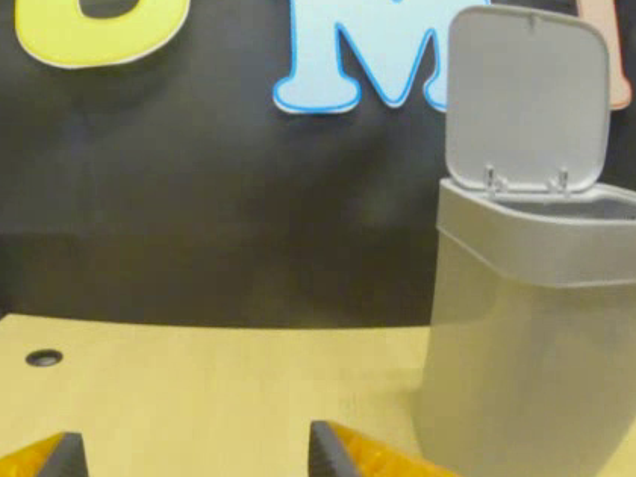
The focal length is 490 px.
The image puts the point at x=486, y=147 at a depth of 19 inches.
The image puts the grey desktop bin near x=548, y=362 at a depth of 13 inches.
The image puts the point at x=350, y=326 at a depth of 32 inches.
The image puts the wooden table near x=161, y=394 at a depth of 22 inches.
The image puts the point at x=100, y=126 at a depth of 27 inches.
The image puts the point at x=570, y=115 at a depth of 19 inches.
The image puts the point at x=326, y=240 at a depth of 30 inches.
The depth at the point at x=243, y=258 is 30 inches.
